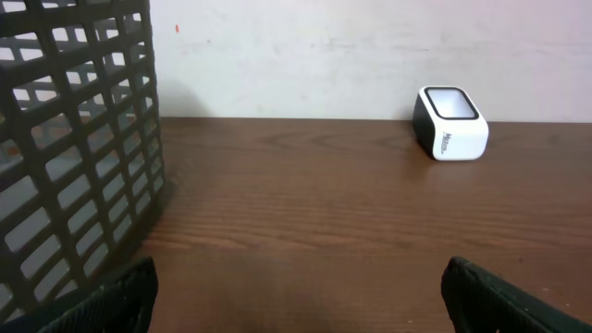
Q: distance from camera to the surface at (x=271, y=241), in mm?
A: 333
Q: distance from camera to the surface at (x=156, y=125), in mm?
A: 318
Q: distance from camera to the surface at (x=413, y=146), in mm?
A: 529
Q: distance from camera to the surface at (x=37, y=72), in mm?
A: 167
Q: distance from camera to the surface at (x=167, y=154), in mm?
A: 492
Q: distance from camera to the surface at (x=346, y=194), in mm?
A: 408
